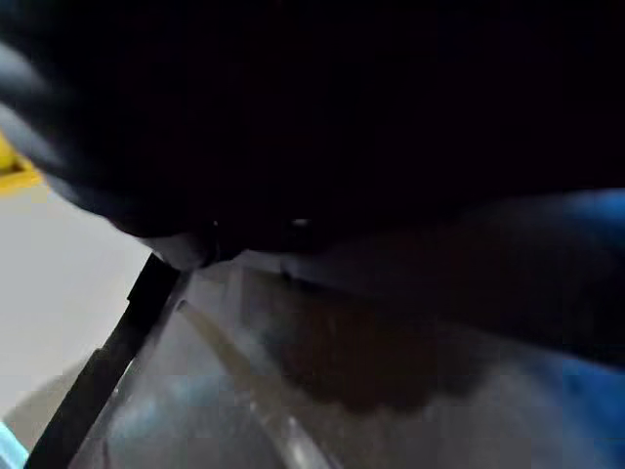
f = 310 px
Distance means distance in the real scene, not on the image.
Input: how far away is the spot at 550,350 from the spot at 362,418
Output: about 6.9 cm
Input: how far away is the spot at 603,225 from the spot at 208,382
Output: about 15.0 cm
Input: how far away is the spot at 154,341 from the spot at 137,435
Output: about 4.0 cm
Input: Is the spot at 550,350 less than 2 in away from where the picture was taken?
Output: no
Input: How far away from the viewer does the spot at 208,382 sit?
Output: about 14.2 cm
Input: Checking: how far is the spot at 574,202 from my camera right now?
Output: about 8.5 cm
